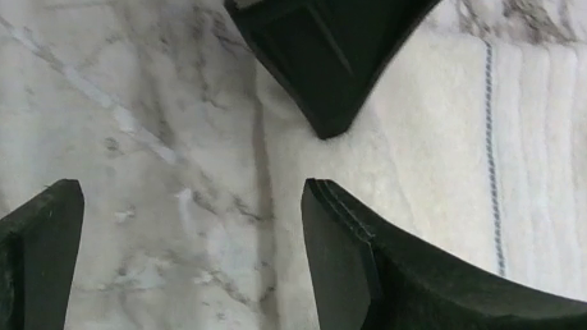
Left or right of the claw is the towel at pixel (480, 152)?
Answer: Right
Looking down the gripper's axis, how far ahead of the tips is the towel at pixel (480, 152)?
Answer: 79 mm
